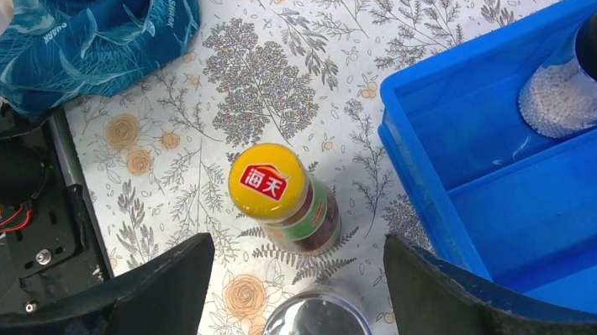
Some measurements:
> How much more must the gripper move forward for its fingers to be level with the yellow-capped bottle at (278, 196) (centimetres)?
1.2 centimetres
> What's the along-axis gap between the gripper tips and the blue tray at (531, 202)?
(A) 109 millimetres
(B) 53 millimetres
A
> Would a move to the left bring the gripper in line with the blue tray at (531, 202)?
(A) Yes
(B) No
B
